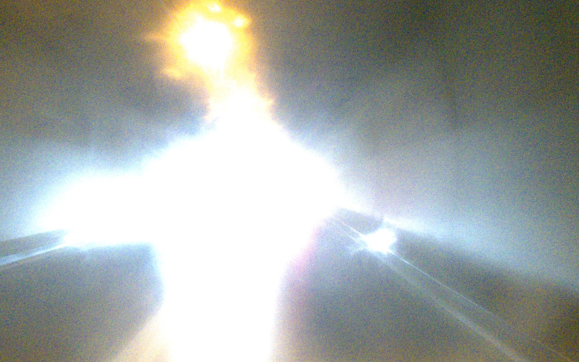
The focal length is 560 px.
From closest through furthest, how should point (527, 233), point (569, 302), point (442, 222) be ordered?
1. point (569, 302)
2. point (527, 233)
3. point (442, 222)

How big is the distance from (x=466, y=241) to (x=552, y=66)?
14.2ft

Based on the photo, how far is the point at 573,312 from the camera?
20.0 feet

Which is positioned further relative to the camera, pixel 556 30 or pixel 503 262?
pixel 503 262

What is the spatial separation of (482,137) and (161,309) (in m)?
6.97

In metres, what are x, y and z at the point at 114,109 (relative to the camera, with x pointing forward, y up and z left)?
(20.52, 2.50, 6.43)

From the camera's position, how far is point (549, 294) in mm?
7338

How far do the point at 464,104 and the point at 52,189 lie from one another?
1161 cm

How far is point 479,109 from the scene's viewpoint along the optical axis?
10825 millimetres

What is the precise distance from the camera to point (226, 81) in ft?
63.1

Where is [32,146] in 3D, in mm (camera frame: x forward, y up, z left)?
(14691, 872, 6752)

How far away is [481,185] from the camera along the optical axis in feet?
35.4

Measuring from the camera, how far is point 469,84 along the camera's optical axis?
36.7 feet

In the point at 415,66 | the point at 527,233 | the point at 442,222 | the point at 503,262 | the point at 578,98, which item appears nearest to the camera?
the point at 578,98

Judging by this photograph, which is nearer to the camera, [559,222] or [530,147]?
[559,222]

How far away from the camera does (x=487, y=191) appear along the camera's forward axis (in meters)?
10.4

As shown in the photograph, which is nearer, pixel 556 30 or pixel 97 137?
pixel 556 30

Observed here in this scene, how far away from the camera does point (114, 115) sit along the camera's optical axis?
818 inches

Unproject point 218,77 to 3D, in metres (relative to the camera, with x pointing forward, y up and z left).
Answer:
(19.20, 3.40, 2.43)

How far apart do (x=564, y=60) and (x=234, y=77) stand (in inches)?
513

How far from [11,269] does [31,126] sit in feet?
18.4

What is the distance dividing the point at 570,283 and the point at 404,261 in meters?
4.20

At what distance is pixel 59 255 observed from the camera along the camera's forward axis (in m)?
12.1
